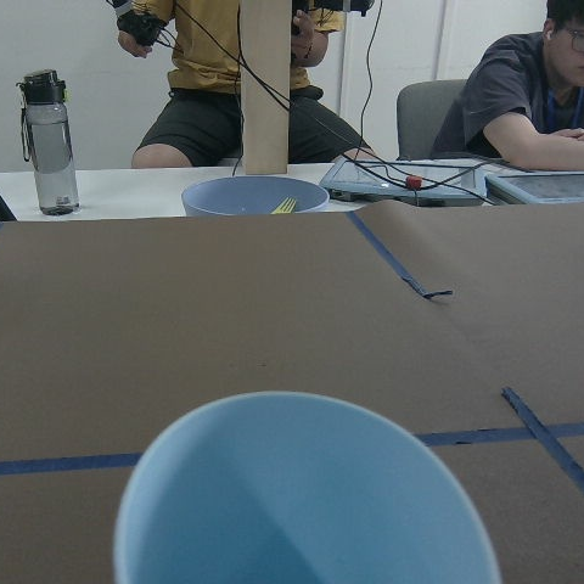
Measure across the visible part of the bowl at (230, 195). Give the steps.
Physical size ≈ 19.9 cm
Edges: (181, 196), (327, 193)
Apparent size = √((327 − 181)² + (196 − 193)²) = 146 px
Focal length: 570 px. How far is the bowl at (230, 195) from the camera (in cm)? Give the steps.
Distance = focal length × physical size / apparent size = 570 × 19.9 / 146 = 77.7 cm
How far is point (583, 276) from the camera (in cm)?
50.0
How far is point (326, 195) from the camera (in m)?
0.75
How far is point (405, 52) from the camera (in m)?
2.43
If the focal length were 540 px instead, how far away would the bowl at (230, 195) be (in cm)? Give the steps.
Distance = focal length × physical size / apparent size = 540 × 19.9 / 146 = 73.6 cm
